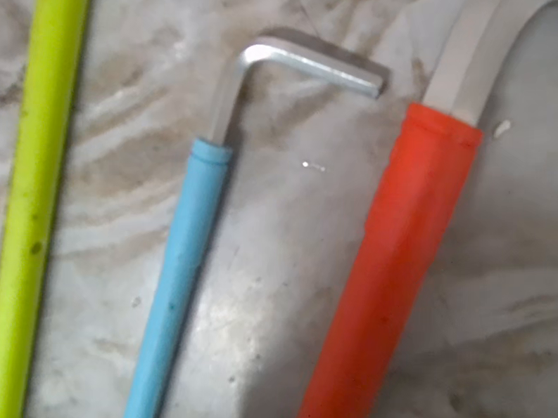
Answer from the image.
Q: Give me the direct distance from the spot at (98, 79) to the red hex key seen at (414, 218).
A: Approximately 2.7 inches
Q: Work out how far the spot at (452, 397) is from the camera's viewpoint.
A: Approximately 3.6 inches
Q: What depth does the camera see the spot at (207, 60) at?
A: Approximately 3.8 inches
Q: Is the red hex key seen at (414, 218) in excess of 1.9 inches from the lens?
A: Yep
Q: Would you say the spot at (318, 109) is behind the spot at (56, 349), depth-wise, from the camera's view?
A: Nope
